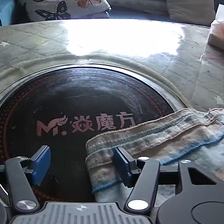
Tell me how far into the scene the round dark hob @ column 80, row 118 sits, measured from the camera. I need it in inches.
8.5 in

Relative to the camera, is the towel @ column 184, row 144 farther off than point column 171, row 27? True or false?
false

What is the true 3D distance from point column 95, row 5 to the round dark hob @ column 80, row 118 (inches)?
51.2 in

So how far away from us is point column 132, row 139 in this picture (inches)?
6.8 in

